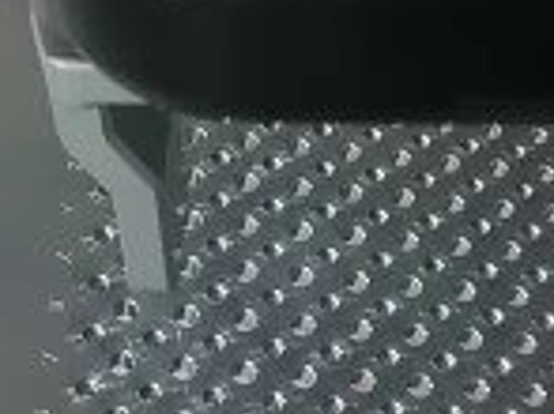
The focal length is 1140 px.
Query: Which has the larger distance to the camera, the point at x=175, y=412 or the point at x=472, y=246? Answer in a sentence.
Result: The point at x=472, y=246 is more distant.
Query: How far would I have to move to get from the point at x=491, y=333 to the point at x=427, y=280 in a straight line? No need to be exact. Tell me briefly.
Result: Roughly 3 cm.
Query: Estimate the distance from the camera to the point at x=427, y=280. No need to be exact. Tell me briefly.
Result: Estimated at 41 cm.
